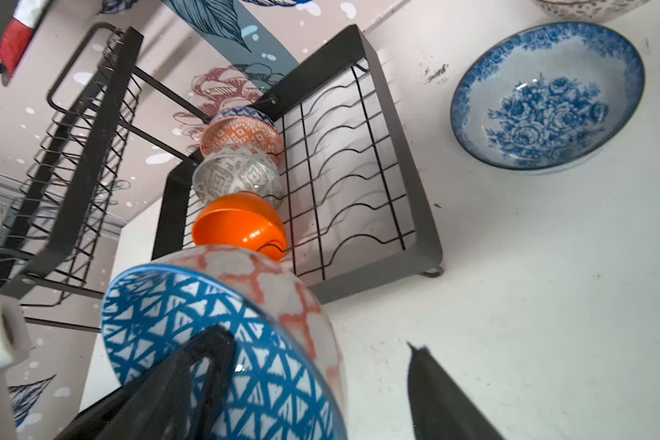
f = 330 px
Input: Hooking the blue floral bowl at (546, 97) and towing it leftward across the picture would take it which way, toward the centre or away from the centre?
Output: toward the centre
Input: To put the blue floral bowl at (546, 97) at the image centre by turning the camera, should the camera turn right or left?
Output: right
